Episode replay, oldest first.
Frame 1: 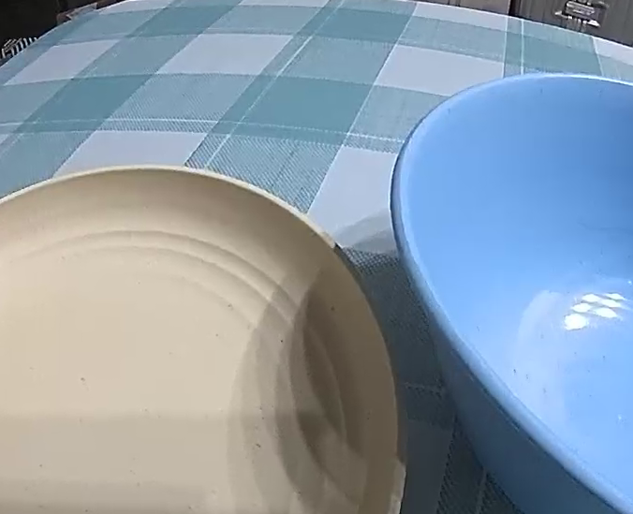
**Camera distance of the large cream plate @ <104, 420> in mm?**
158

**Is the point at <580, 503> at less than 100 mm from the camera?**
Yes

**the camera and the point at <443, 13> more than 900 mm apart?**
No

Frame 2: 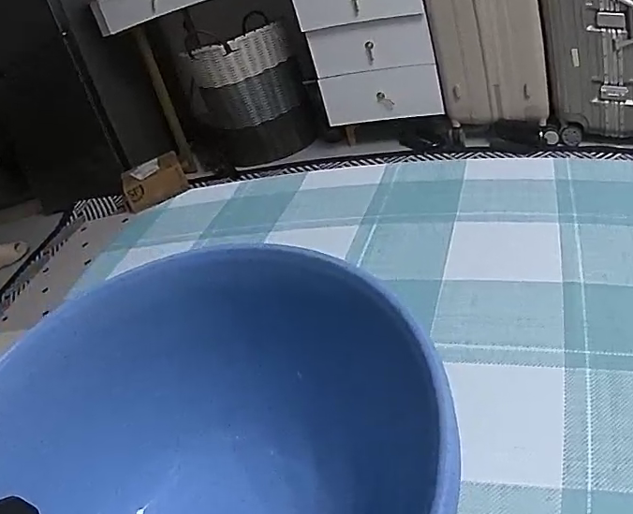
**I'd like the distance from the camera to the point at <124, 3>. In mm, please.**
1598

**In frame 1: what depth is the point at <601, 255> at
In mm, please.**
181

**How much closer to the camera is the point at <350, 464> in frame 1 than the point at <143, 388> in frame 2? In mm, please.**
60

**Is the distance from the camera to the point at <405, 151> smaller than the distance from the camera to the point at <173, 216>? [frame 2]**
No

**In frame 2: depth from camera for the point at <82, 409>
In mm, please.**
189

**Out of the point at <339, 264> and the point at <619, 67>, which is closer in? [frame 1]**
point at <339, 264>

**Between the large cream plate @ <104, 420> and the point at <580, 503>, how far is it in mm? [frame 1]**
136

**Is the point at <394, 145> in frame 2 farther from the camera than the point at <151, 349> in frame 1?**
Yes

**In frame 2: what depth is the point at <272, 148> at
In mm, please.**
1827

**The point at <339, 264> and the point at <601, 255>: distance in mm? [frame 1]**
93

